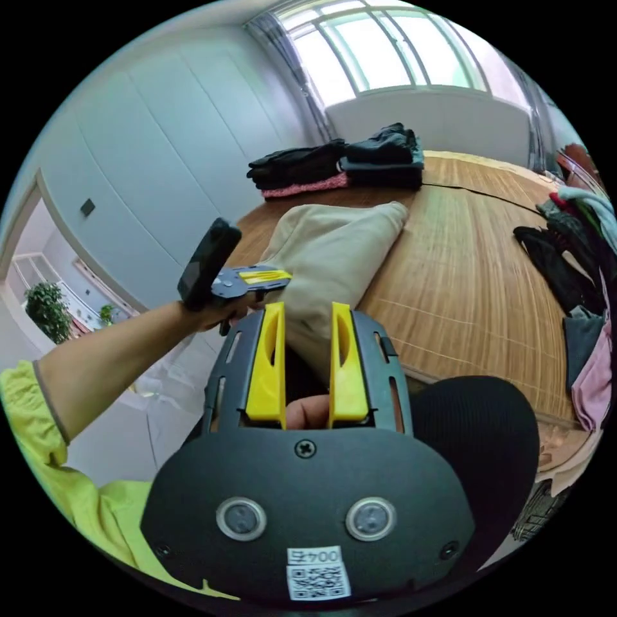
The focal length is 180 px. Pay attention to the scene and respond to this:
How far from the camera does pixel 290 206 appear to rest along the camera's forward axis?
701 mm

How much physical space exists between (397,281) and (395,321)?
0.085 m

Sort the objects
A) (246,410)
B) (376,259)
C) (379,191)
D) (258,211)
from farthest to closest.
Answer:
(258,211), (379,191), (376,259), (246,410)

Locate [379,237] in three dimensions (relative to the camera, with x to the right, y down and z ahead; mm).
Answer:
(125, -138, 291)

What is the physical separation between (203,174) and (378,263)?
1.432 meters

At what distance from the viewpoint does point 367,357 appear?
79 mm

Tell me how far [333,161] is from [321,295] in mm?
646

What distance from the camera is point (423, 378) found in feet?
0.642

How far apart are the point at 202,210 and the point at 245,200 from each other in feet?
1.298

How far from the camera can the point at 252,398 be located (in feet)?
0.210

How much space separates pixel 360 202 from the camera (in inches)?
20.65

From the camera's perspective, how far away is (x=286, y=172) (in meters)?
0.656

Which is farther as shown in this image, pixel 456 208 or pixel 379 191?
pixel 379 191

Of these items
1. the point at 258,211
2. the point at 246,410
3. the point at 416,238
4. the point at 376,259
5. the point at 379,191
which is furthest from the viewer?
the point at 258,211

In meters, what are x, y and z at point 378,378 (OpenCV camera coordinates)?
(0.029, 0.027, 0.070)

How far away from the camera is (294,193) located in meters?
0.757

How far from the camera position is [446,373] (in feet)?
0.613

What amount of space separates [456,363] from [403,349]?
78mm

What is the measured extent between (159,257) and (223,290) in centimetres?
118.8

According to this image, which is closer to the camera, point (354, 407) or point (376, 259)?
point (354, 407)

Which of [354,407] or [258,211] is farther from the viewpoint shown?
[258,211]

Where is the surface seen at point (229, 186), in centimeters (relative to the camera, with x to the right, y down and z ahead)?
(-63.4, -100.8, 111.9)

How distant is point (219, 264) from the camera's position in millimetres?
184
